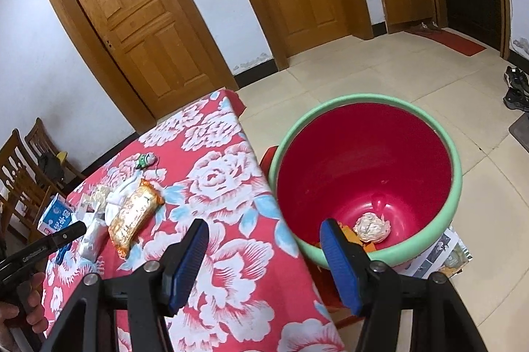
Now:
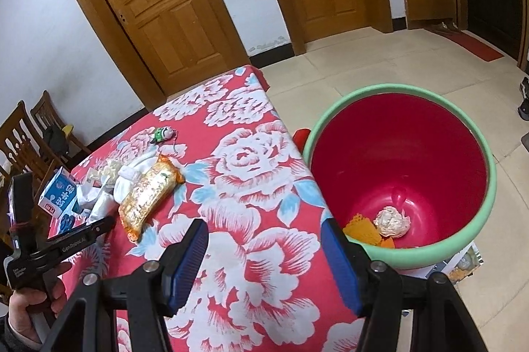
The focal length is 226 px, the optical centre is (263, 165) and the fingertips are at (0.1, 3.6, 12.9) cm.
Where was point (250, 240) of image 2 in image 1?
[216, 251]
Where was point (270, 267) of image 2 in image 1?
[232, 274]
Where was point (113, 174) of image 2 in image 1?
[103, 199]
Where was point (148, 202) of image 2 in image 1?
[134, 222]
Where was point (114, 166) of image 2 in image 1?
[104, 191]
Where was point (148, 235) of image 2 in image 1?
[135, 251]
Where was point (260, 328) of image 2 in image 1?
[225, 327]
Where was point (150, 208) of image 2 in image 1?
[135, 228]
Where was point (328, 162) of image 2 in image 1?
[297, 176]
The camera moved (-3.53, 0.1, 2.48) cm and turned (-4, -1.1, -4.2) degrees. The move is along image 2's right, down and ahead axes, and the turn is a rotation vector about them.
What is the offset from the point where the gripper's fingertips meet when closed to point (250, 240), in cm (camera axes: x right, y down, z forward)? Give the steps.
Match in image 1: (216, 251)
Lens distortion: too large to triangulate
Depth ~ 18.3 cm
Right of the camera ~ -1.1 cm
Down from the camera ~ 6.4 cm
From the fingertips = (right, down, depth) - fingertips = (-1.1, 6.4, 18.3) - (0.1, 3.6, 12.9) = (-1.2, 2.8, 5.4) cm
Would the fingertips close on that exact spot? no
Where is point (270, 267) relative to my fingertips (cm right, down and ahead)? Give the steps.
Match in image 1: (232, 274)
Lens distortion: too large to triangulate
Depth ~ 16.2 cm
Right of the camera ~ 0.6 cm
Down from the camera ~ 7.9 cm
From the fingertips = (right, down, depth) - fingertips = (0.6, 7.9, 16.2) - (0.1, 3.6, 12.9) = (0.5, 4.3, 3.3) cm
Would the fingertips close on that exact spot? no
